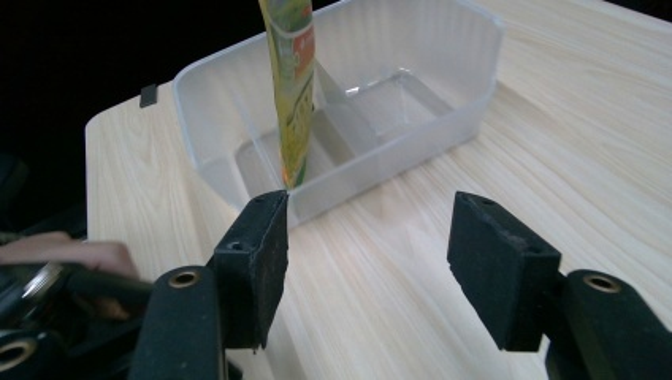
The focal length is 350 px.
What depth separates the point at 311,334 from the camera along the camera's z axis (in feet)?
0.749

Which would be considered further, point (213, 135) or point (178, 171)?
point (178, 171)

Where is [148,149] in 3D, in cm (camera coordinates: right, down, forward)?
(-21.1, -4.5, 38.5)

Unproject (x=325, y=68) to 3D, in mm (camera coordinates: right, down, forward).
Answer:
(-10, -121, 344)

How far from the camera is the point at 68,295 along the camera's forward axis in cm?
14.5

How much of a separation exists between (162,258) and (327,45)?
24.4 cm

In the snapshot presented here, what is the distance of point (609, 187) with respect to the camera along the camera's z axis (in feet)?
0.825

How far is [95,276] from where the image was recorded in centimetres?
15.1

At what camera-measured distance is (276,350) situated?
8.92 inches

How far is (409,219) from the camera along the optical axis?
267 mm

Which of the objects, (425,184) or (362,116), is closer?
(425,184)

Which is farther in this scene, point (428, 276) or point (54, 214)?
point (54, 214)

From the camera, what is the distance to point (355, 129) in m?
0.341

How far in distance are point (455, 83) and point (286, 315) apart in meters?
0.251

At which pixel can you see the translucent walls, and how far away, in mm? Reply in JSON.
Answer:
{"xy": [397, 48], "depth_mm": 360}

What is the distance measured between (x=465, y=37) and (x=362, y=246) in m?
0.192

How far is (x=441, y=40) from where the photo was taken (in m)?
0.313

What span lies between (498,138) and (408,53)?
0.437ft
